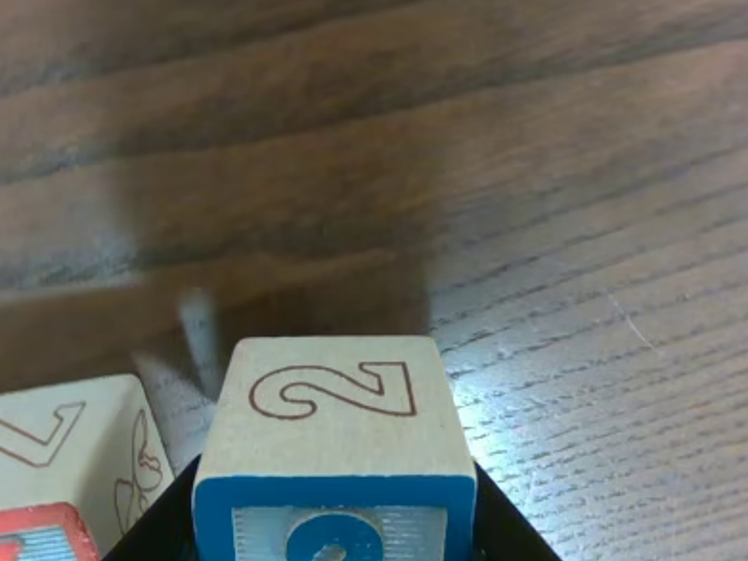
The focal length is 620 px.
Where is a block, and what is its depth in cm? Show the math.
Location: (333, 494)
Opposite edges: (198, 472), (473, 472)
Span in the image = 473 - 198 = 275 px
True span ≈ 3.0 cm
Depth = focal length * true span / span in the image = 620 * 3.0 / 275 = 6.8 cm
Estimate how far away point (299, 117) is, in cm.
9.1
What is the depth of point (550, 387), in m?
0.109
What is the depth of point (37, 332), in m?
0.102
